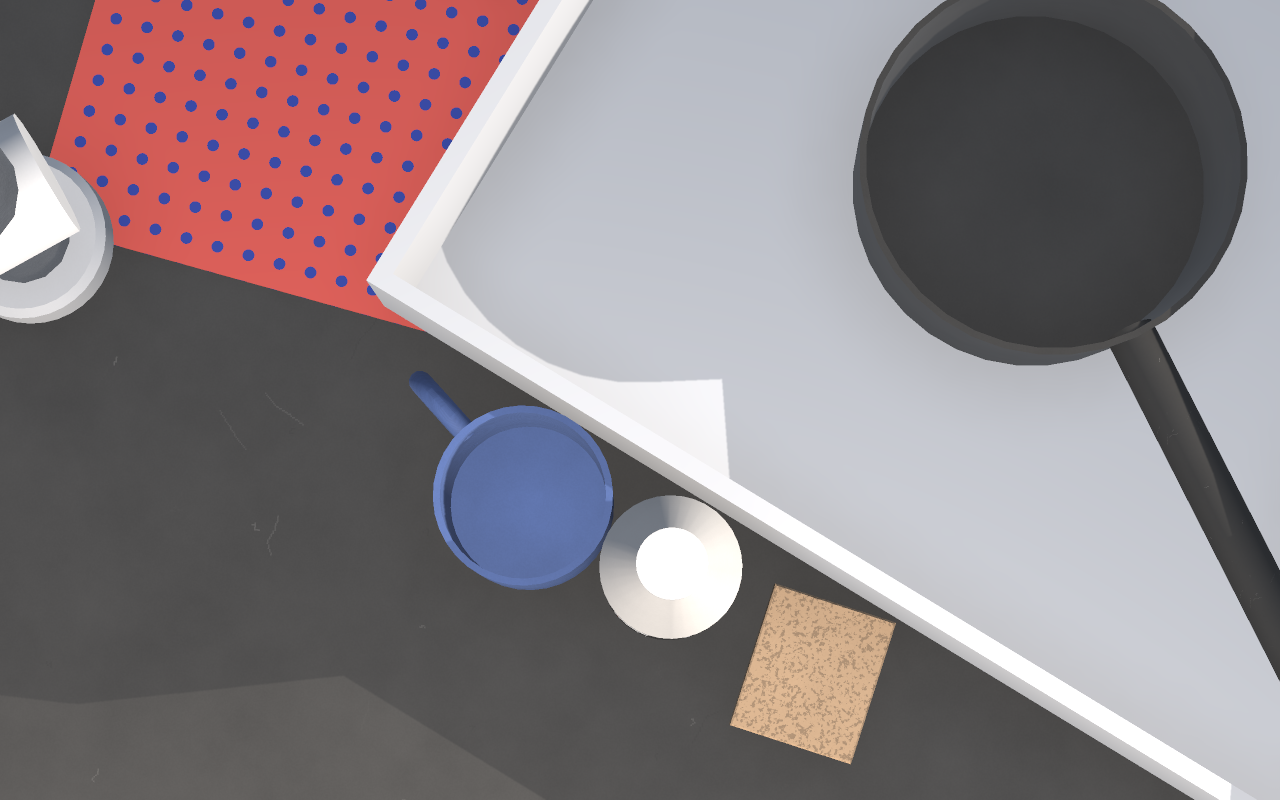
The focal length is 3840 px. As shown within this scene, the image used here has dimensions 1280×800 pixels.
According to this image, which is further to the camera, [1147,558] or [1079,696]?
[1147,558]

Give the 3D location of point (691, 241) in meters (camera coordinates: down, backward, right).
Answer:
(-0.073, -1.769, 0.024)

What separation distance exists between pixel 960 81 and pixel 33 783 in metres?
0.534

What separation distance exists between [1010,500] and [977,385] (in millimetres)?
55

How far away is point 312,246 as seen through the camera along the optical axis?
5.811 feet

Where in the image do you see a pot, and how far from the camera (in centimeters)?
(1067, 211), 176.6 centimeters

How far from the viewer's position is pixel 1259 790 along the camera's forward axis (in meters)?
1.752

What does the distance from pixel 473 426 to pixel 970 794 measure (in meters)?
0.296

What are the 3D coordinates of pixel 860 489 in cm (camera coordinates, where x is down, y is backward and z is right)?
(4.1, -176.1, 10.1)

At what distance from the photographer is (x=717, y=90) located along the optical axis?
1.773 m

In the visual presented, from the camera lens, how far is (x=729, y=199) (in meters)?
1.770

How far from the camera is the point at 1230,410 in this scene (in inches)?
69.44

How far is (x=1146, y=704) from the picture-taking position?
69.08 inches

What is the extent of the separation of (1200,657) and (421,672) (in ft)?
1.171

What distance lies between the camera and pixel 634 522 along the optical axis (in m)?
1.630

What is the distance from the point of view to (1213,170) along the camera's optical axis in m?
1.742

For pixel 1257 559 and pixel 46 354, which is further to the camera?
pixel 46 354

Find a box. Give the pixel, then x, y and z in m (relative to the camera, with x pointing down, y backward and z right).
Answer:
(812,673), at (0.124, -1.737, 0.078)

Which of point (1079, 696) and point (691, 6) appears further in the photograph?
point (691, 6)
